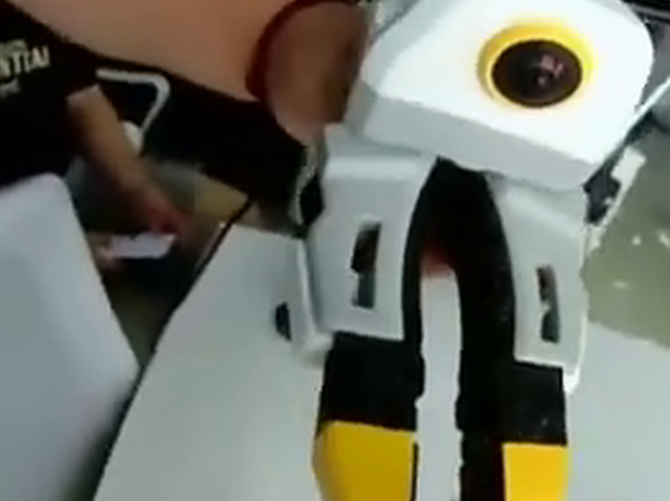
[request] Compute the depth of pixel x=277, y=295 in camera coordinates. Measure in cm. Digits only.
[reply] 50.4
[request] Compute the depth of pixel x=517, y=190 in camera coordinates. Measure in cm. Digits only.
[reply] 16.1
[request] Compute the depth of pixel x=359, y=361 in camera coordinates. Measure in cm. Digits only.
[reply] 12.5
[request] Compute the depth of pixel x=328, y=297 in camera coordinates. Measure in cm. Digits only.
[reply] 13.3
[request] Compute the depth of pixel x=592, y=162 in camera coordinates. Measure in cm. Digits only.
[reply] 14.6
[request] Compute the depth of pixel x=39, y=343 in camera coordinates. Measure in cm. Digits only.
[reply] 29.5
